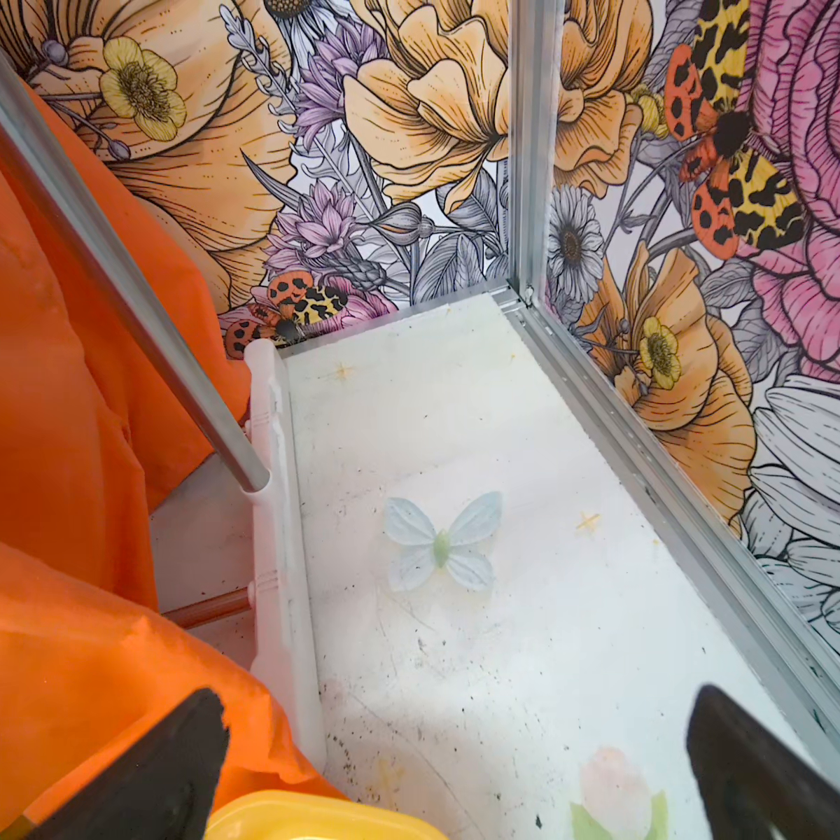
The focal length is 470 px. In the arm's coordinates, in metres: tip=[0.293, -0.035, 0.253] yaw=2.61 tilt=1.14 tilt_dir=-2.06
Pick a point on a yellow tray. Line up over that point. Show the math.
Yellow tray: at (282, 812)
Where the gripper would land: (495, 798)
Offset right in the image ≈ -0.109 m
Offset up in the image ≈ -0.010 m
Image right, in the arm's axes = (cos(yaw), sin(yaw)) = (cos(2.61), sin(2.61)) = (-0.862, 0.507)
Image up, in the arm's axes = (-sin(yaw), cos(yaw)) = (-0.507, -0.862)
Move = offset right · image right + offset up · image up = -0.109 · (-0.862, 0.507) + (-0.010) · (-0.507, -0.862) = (0.099, -0.047) m
Target = tip + move = (0.293, -0.035) + (0.099, -0.047) = (0.392, -0.082) m
Distance to move = √(0.099² + (-0.047)²) = 0.110 m
Lined up already (within 0.02 m)? 0.110 ≥ 0.02, so no
